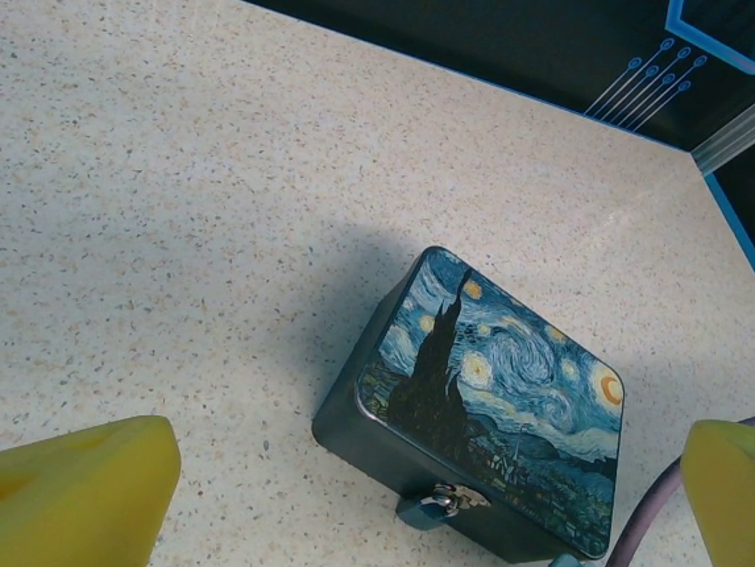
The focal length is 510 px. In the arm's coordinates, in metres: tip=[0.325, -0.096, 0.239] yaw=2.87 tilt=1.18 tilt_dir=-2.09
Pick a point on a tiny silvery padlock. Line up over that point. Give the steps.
Tiny silvery padlock: at (435, 509)
Where the gripper would land: (198, 560)
Gap right in the picture ≈ 0.120 m
Gap up in the picture ≈ 0.031 m
Picture right, in the arm's axes = (cos(yaw), sin(yaw)) = (cos(2.87), sin(2.87)) = (-0.963, 0.268)
Picture up, in the arm's axes = (-sin(yaw), cos(yaw)) = (-0.268, -0.963)
Move = gap right × picture right + gap up × picture up = 0.120 × (-0.963, 0.268) + 0.031 × (-0.268, -0.963) = (-0.124, 0.002) m
New position = tip + move = (0.325, -0.096) + (-0.124, 0.002) = (0.201, -0.094) m
Distance to move = √((-0.124)² + 0.002²) = 0.124 m
Lined up before the move (within 0.02 m)? 0.124 ≥ 0.02, so no
